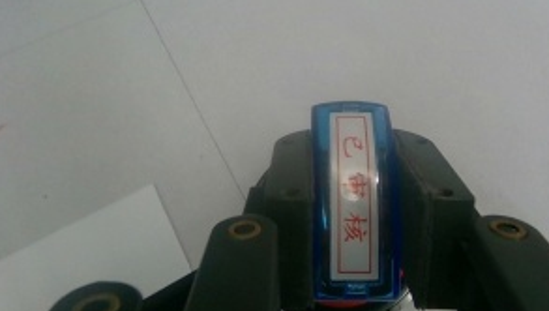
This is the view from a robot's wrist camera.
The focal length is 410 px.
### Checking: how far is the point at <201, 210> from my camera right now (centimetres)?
approximately 16.7 cm

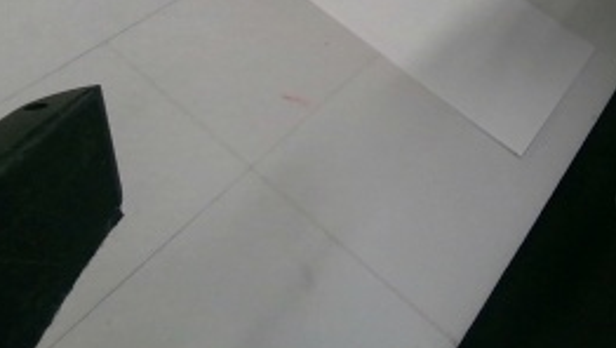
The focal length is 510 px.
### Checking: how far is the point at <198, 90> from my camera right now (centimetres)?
approximately 23.1 cm

